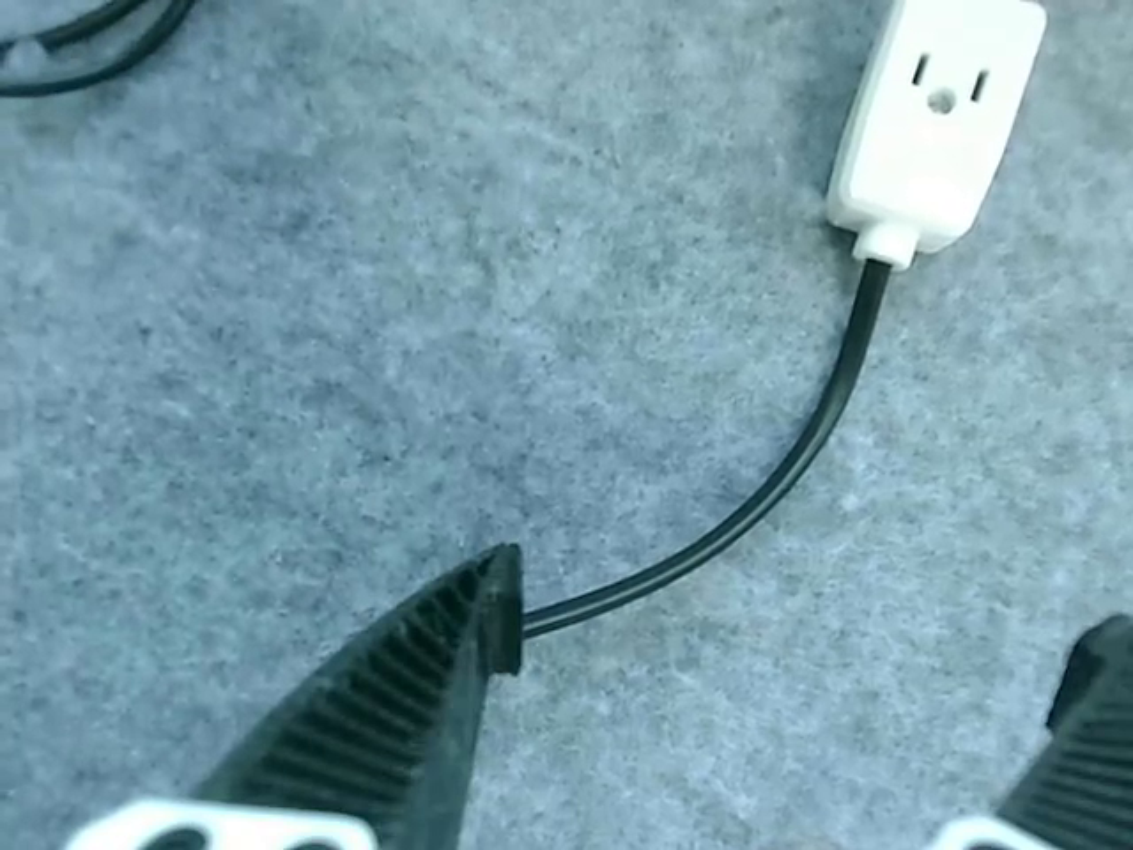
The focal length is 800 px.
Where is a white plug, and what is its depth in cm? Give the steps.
Location: (942, 89)
Edge pixels: (857, 100), (1005, 150)
Span in the image = sqrt((1005 - 857)^2 + (150 - 100)^2) = 156 px
Physical span: about 3.0 cm
Distance from the camera = focal length * physical span / span in the image = 800 * 3.0 / 156 = 15.4 cm
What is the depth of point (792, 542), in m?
0.161
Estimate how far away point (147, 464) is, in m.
0.152
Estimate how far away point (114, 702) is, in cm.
14.4
